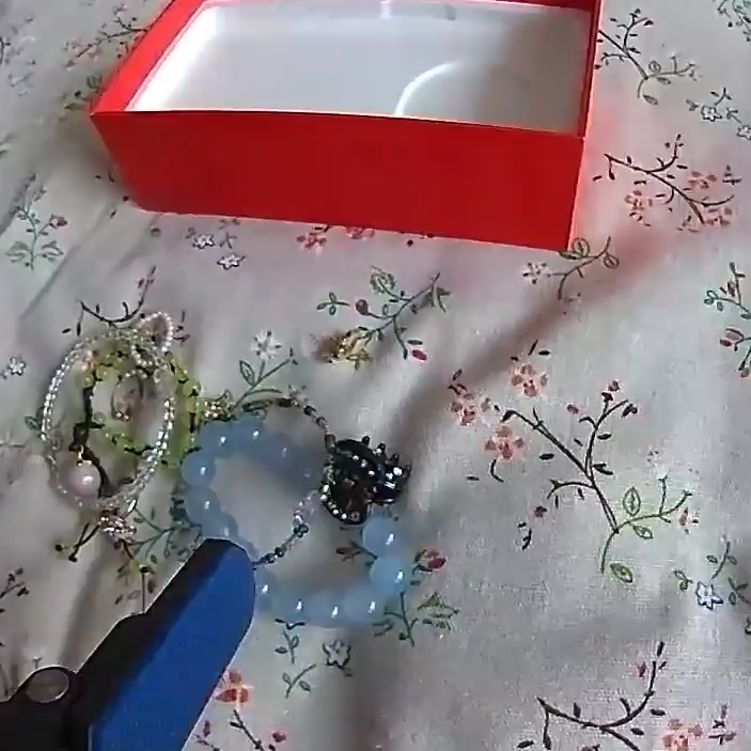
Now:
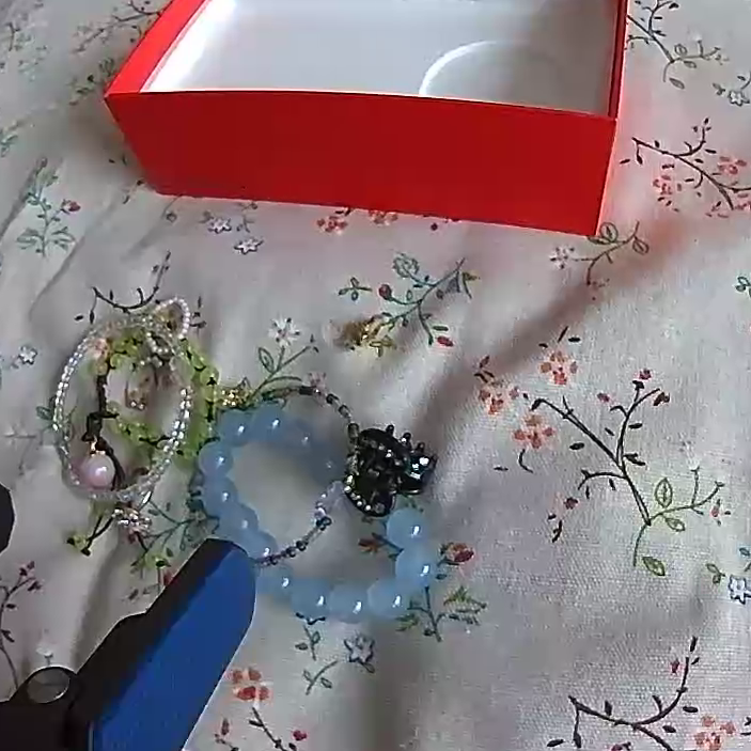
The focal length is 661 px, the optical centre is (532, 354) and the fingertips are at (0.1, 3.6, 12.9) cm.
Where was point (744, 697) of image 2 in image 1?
[711, 700]
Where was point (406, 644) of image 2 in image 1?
[381, 648]
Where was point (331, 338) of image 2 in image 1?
[310, 351]
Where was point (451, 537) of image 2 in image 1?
[425, 545]
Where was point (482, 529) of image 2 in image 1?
[454, 537]
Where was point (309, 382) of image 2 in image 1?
[289, 394]
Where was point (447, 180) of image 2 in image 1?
[422, 197]
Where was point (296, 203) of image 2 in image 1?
[277, 220]
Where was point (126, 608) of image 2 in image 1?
[119, 610]
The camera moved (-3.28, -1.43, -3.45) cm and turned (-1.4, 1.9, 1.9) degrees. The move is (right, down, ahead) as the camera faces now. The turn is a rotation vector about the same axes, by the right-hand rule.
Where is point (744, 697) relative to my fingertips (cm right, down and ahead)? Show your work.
Match in image 1: (711, 700)
Lens distortion: too large to triangulate
Estimated depth ~ 15.4 cm
Right of the camera ~ 5.7 cm
Down from the camera ~ 9.2 cm
From the fingertips = (right, down, depth) - fingertips = (5.7, 9.2, 15.4) - (0.1, 3.6, 12.9) = (5.6, 5.6, 2.5) cm
If I closed now, would that point be between the fingertips? no
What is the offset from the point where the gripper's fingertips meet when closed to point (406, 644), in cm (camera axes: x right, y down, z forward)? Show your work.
Match in image 1: (381, 648)
Lens distortion: too large to triangulate
Estimated depth ~ 16.4 cm
Right of the camera ~ -3.4 cm
Down from the camera ~ 7.8 cm
From the fingertips = (right, down, depth) - fingertips = (-3.4, 7.8, 16.4) - (0.1, 3.6, 12.9) = (-3.5, 4.2, 3.5) cm
If I closed now, would that point be between the fingertips? no
